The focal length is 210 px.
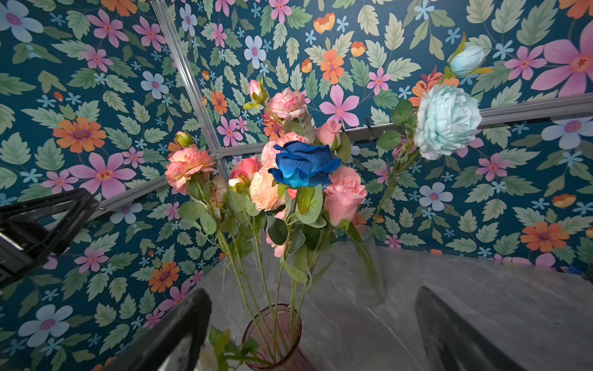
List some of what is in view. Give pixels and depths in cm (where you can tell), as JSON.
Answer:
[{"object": "deep blue rose", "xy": [303, 165], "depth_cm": 19.0}, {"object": "ribbed pink glass vase", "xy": [272, 340]}, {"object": "pale blue-white peony", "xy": [447, 122], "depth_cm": 22.1}, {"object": "clear glass vase", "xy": [369, 276]}]

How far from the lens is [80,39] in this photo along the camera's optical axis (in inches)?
23.22

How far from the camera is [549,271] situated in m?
0.532

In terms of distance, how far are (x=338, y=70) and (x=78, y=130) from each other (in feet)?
2.455

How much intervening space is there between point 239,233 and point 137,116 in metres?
0.621

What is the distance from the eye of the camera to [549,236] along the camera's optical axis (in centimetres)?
52.4

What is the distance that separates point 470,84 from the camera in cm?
48.3

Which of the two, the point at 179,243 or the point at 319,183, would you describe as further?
the point at 179,243

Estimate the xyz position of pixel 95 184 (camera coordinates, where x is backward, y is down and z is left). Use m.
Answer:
(-0.616, 0.010, 0.625)

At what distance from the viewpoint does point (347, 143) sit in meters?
0.453

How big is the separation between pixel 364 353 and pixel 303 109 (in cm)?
51.2

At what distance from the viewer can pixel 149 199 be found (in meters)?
0.740

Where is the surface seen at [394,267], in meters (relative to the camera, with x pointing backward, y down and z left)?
(-0.657, 0.255, -0.281)

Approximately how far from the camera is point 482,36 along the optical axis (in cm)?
43.9

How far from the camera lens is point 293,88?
65.7cm

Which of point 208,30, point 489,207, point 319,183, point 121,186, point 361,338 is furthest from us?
point 208,30

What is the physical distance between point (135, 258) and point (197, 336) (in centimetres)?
82.6
